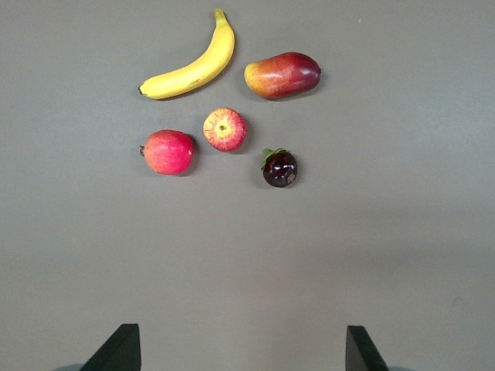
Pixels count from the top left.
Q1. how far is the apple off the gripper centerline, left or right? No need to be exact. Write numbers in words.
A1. Left: five centimetres

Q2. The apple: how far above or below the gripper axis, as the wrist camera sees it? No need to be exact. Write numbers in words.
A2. Up: sixteen centimetres

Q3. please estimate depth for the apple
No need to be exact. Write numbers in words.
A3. Fifty-five centimetres

